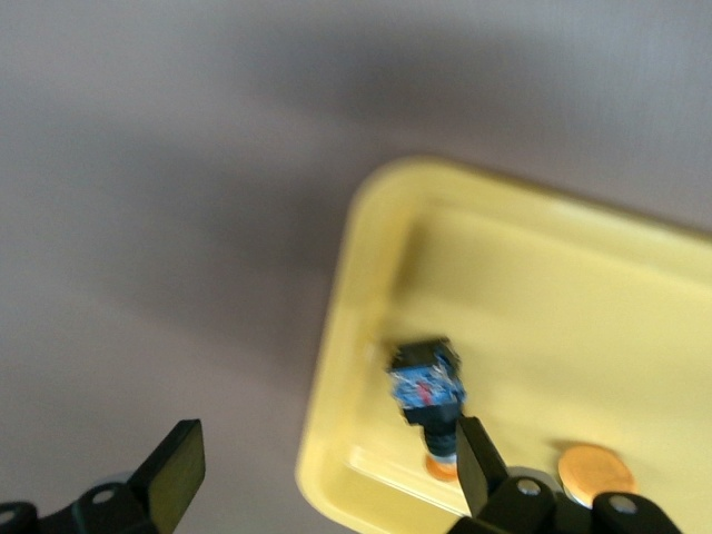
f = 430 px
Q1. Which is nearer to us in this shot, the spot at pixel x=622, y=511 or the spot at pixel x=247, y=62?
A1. The spot at pixel x=622, y=511.

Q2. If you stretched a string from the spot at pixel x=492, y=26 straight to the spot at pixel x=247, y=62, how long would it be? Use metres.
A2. 0.126 m.

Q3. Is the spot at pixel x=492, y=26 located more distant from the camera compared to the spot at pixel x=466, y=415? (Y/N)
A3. N.

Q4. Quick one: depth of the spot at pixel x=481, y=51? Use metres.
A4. 0.196 m.

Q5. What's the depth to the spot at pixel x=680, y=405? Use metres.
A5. 0.233 m.

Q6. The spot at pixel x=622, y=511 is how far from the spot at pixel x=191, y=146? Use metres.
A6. 0.264 m.

